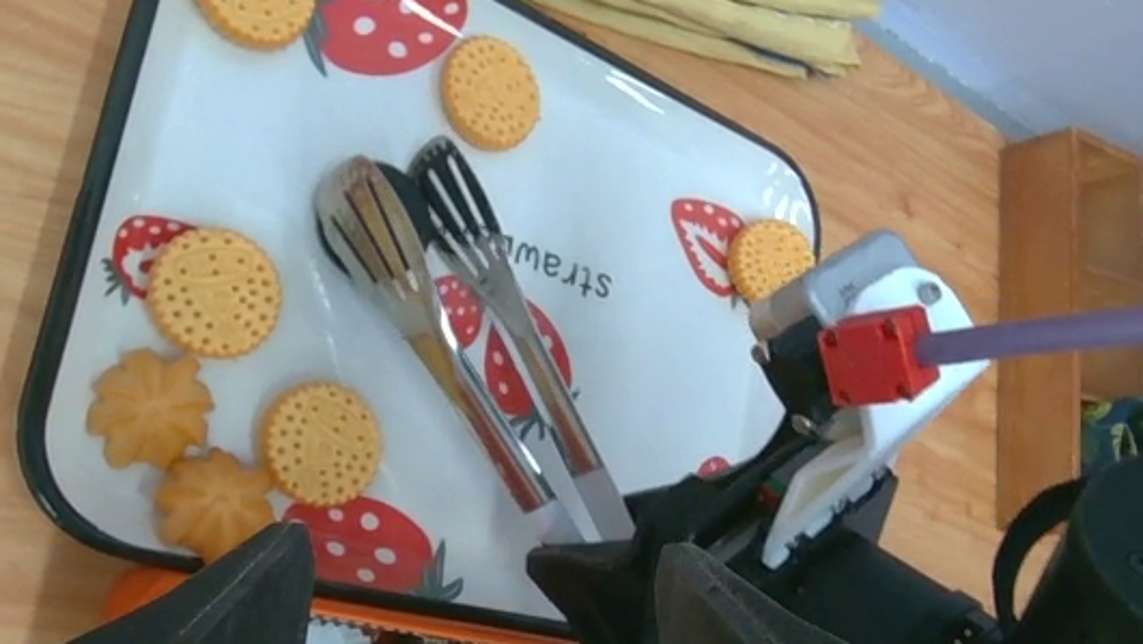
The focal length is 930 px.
Direction check: does moving the golden cookie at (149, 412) to the white strawberry-patterned tray at (631, 186) mean going left or right in the image? Return JSON.
Answer: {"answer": "right"}
On screen, is the golden cookie positioned down or up compared with the white strawberry-patterned tray at (631, 186)? Return JSON.
Answer: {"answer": "down"}
Suppose the fingers open to 90mm. Is the golden cookie too wide to slip between them? Return JSON.
Answer: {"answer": false}
